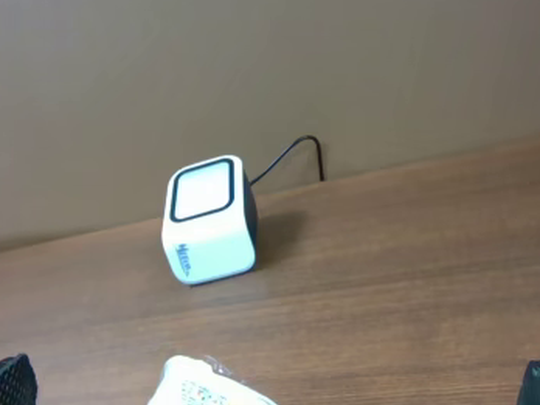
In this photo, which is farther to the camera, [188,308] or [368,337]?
[188,308]

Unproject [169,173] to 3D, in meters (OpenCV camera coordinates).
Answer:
(-0.135, -0.040, 0.686)

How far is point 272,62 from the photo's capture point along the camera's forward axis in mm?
585

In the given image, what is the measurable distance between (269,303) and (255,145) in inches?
9.95

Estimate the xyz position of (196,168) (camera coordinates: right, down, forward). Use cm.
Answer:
(-8.2, -3.8, 56.7)

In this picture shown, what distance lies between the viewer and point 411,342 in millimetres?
354

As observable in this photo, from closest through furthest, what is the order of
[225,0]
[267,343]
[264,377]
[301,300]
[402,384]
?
[402,384] → [264,377] → [267,343] → [301,300] → [225,0]

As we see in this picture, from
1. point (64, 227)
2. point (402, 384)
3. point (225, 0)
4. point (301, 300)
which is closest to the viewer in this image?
point (402, 384)

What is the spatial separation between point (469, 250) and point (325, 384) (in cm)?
17.5

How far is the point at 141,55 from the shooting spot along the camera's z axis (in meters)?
0.611

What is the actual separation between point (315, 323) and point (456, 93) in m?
0.320

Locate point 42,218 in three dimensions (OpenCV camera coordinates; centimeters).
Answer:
(-34.6, 2.4, 77.0)

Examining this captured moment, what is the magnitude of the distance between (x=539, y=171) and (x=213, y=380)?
1.335 ft

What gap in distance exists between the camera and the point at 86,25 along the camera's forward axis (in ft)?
1.985

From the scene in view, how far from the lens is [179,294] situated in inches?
20.32

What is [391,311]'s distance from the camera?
1.274 ft

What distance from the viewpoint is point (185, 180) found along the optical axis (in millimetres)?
556

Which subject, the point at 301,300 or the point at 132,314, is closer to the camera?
the point at 301,300

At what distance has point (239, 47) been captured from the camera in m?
0.582

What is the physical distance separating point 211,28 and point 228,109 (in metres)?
0.098

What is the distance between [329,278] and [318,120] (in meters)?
0.229

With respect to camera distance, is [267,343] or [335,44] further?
[335,44]

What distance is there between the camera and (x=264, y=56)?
1.913 ft
